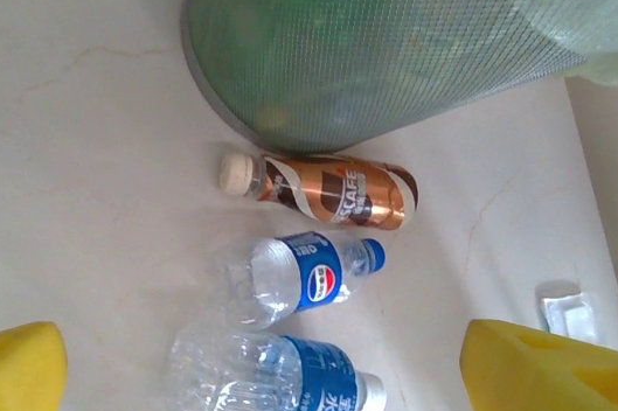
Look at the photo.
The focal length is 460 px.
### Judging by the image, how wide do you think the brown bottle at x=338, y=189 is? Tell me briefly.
About 2.0 inches, judging by the image.

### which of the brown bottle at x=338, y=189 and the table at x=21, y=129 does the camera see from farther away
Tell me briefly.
The brown bottle, by depth.

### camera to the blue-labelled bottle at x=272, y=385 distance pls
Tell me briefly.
It's 11.3 inches away.

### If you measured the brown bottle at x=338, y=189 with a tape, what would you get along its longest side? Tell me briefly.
It comes to about 6.5 inches.

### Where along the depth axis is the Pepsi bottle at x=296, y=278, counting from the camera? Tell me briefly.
12.4 inches, roughly.

